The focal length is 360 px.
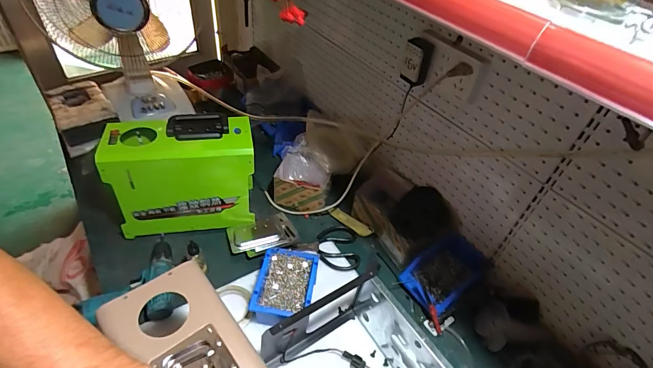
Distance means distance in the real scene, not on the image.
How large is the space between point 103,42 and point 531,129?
1.002 m

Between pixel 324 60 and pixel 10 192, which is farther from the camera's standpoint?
pixel 10 192

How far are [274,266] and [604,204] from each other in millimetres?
617

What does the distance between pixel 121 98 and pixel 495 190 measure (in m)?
1.114

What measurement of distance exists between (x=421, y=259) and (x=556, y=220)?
0.282m

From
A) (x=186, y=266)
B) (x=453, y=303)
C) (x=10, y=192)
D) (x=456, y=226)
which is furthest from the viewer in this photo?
(x=10, y=192)

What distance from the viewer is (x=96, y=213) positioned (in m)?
0.866

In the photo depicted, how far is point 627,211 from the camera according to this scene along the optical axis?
1.845 ft

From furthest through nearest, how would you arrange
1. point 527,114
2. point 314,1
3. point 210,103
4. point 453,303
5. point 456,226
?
point 210,103, point 314,1, point 456,226, point 453,303, point 527,114

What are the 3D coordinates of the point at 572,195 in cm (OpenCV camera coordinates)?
(42.8, 2.1, 62.2)

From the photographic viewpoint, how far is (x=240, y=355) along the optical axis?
1.465ft

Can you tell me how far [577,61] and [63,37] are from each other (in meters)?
1.109

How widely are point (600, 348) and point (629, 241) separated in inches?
9.26

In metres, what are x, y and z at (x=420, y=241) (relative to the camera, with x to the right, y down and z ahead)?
(0.214, 0.131, 0.817)

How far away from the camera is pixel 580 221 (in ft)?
2.052

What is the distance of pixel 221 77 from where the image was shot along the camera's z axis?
1336mm

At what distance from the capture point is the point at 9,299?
29.0 cm

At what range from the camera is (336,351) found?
2.286 feet

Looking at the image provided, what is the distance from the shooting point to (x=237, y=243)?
2.766 feet

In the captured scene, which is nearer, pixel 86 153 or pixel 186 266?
pixel 186 266

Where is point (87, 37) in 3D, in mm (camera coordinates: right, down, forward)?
(-594, -364, 889)

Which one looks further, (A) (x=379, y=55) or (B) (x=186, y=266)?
(A) (x=379, y=55)

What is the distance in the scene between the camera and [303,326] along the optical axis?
705 mm
